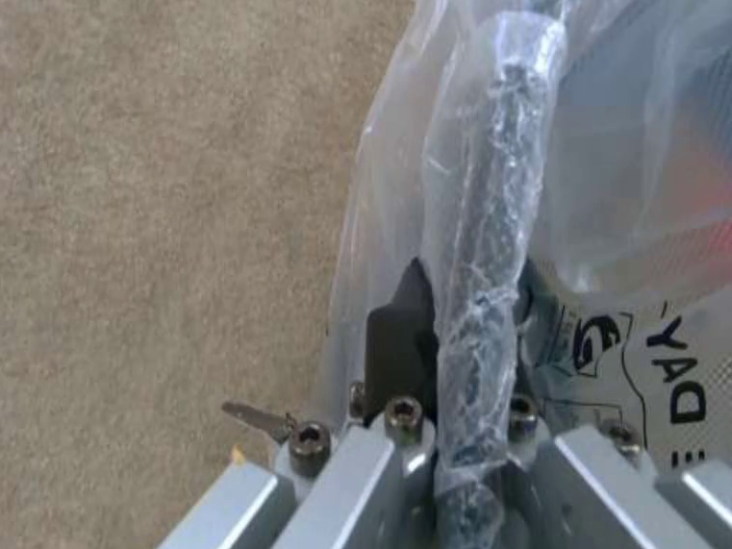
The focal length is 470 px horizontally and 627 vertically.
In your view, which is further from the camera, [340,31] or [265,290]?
[340,31]

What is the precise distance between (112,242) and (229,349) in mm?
113

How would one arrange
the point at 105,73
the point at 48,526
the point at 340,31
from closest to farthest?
1. the point at 48,526
2. the point at 105,73
3. the point at 340,31

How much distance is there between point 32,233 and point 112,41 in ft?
0.46

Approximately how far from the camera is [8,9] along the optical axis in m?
0.41

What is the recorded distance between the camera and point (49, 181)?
1.272 feet

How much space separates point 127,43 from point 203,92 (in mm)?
71

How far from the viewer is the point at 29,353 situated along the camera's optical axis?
358 mm

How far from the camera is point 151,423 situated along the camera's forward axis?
1.176 feet

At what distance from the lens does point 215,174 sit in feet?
1.34

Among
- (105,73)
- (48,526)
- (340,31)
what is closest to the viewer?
(48,526)

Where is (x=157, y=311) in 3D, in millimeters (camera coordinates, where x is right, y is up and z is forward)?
(-163, -22, 378)

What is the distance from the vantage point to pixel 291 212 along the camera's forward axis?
0.41 meters

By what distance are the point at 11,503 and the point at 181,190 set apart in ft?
0.68

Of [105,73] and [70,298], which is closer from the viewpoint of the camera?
[70,298]

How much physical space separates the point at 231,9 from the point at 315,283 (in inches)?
8.13

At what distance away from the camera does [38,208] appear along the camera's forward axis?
0.38 meters

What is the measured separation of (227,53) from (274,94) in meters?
0.05

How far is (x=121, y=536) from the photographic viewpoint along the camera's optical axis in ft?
1.11

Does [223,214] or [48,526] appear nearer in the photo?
[48,526]

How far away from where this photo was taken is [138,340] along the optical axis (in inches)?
14.59

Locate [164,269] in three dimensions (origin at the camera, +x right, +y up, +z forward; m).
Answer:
(-0.160, 0.003, 0.386)

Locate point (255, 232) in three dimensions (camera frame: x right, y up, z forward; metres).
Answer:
(-0.092, 0.026, 0.404)
